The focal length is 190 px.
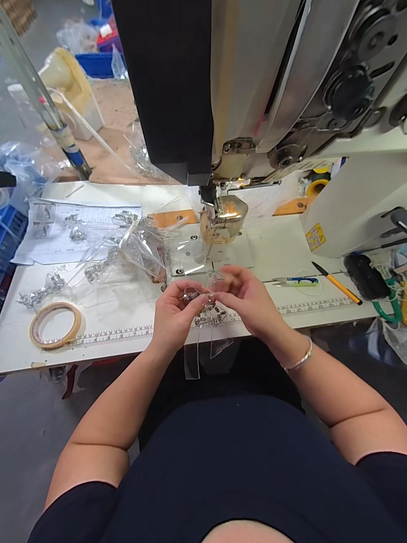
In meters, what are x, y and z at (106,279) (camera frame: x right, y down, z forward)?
(-0.220, 0.018, 0.439)

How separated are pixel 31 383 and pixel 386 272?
1388mm

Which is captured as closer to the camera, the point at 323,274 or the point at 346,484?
the point at 346,484

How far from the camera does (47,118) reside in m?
0.46

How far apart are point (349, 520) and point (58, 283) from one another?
535 mm

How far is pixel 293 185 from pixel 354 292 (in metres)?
0.29

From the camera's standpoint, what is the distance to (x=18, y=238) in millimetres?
495

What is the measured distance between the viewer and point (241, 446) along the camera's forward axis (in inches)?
8.73

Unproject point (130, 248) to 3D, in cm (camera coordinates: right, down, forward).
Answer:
(-14.4, -4.5, 38.6)

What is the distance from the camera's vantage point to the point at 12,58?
0.38 meters

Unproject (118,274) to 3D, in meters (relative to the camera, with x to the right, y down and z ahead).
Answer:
(-0.201, 0.007, 0.463)

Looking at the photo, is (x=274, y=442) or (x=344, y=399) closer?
(x=274, y=442)

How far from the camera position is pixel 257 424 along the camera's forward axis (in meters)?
0.24

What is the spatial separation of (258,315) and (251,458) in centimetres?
15.6

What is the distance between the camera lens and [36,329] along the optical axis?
0.39 metres

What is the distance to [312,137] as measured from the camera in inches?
6.83

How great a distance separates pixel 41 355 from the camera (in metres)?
0.37

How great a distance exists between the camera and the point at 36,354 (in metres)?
0.38

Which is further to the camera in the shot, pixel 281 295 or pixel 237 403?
pixel 281 295

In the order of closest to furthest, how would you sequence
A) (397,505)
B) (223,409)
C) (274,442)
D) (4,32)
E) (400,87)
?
(400,87), (397,505), (274,442), (223,409), (4,32)

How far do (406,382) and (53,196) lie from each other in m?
1.84

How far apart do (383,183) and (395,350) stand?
368mm

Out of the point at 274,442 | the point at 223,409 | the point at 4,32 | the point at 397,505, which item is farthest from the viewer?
the point at 4,32
